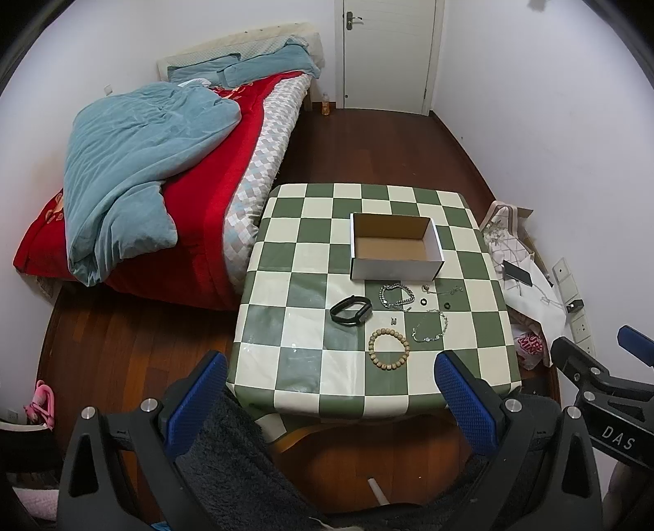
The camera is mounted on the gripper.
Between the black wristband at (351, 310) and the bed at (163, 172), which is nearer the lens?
black wristband
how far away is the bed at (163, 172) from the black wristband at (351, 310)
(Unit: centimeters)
63.5
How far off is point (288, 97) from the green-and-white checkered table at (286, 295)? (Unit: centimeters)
117.7
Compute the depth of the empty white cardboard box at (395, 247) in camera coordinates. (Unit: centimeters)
54.0
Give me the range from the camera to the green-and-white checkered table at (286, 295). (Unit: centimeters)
47.9
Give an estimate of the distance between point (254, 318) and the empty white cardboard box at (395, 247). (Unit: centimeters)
33.1
